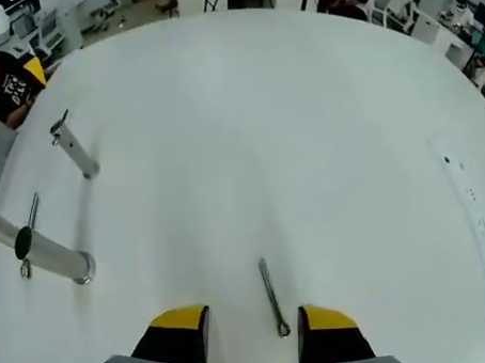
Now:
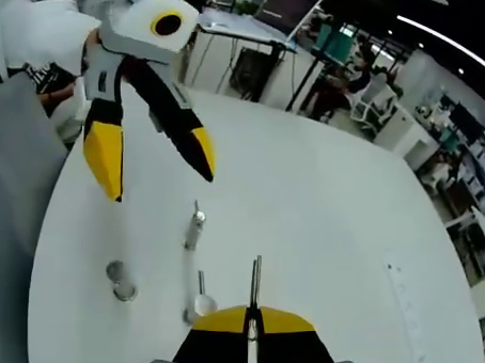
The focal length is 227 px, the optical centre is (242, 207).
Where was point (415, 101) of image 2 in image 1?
[435, 8]
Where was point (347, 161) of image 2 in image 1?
[354, 38]
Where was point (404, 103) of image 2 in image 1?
[424, 9]
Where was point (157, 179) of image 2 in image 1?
[79, 115]
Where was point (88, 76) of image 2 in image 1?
moved
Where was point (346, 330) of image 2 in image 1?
[376, 281]
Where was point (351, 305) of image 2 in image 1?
[386, 229]
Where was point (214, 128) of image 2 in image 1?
[157, 44]
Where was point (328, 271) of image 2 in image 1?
[329, 168]
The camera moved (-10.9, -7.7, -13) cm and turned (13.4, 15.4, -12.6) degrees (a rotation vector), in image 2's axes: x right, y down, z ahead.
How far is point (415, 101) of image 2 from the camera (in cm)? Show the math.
In image 1: (435, 8)
Lens distortion: too large to triangulate
Estimated depth ≈ 356.2 cm
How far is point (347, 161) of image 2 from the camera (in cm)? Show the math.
In image 1: (354, 38)
Lens distortion: too large to triangulate
Estimated depth ≈ 56.1 cm
